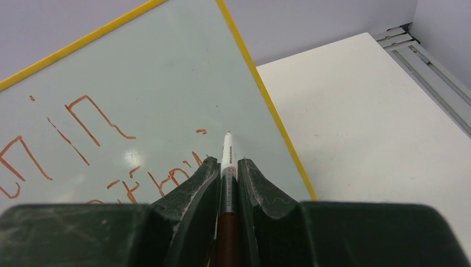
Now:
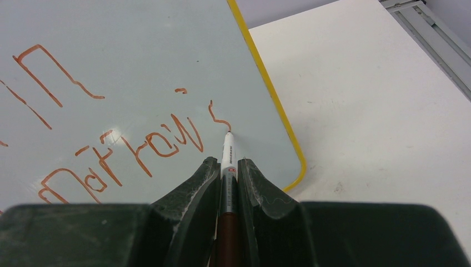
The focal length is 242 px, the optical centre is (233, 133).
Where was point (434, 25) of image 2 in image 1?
[429, 63]
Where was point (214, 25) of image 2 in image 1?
[231, 76]
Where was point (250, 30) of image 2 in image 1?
[258, 67]
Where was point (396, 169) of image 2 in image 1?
[400, 200]
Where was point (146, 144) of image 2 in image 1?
[169, 179]
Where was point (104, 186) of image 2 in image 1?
hidden
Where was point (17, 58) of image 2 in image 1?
[68, 106]
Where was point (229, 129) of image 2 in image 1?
hidden
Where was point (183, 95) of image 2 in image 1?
[203, 135]
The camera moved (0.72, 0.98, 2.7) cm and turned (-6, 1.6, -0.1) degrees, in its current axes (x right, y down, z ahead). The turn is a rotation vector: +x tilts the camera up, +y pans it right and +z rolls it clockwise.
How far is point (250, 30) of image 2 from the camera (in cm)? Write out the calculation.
Match in image 1: (258, 67)
Lens distortion: small
Without the rotation = (258, 67) rotated by (6, -1.6, 0.1) degrees = (252, 39)
Parallax in y = 39 - 30 = 9 px, too small to triangulate
Estimated depth: about 50.4 cm
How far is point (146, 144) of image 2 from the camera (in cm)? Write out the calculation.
Match in image 1: (169, 179)
Lens distortion: small
Without the rotation = (169, 179) rotated by (6, -1.6, 0.1) degrees = (163, 153)
Parallax in x = 163 - 146 = 17 px
Pixels from centre = 163 - 233 = -70 px
Depth = (focal length * move right - pixels from centre * move ahead) / parallax = (242 * 0.72 - (-70) * 2.7) / 17 = (174.24 - (-189)) / 17 = 363.24 / 17 = 21.4 cm
